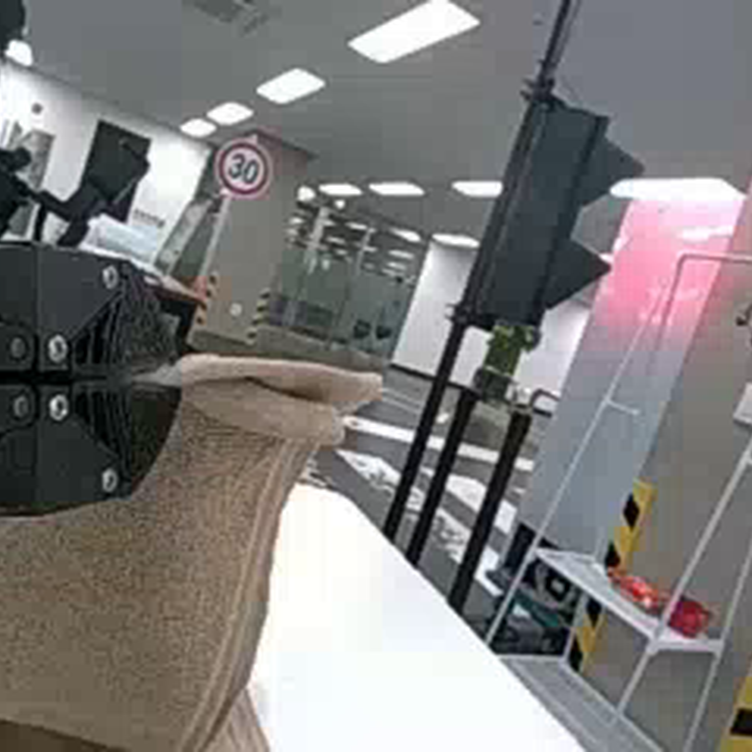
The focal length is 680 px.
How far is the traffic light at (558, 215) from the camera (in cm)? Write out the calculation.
True size ≈ 69.5 cm
Edge pixels: (521, 320), (595, 113)
Size in the image = √((595 − 521)² + (320 − 113)²) = 220 px
Distance from the camera = focal length × true size / size in the image = 680 × 69.5 / 220 = 214.8 cm
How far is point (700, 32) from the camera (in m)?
3.754
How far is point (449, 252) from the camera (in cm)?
762.8
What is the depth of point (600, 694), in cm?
230.7
